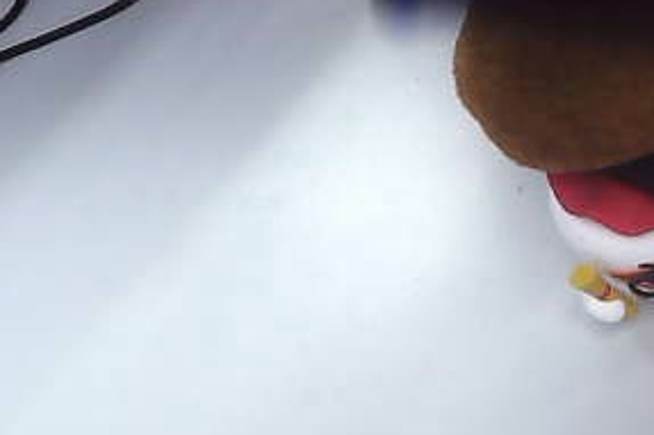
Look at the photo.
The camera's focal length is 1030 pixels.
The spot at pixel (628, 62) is 0.095 meters above the table.
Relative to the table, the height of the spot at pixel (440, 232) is 0.000 meters.
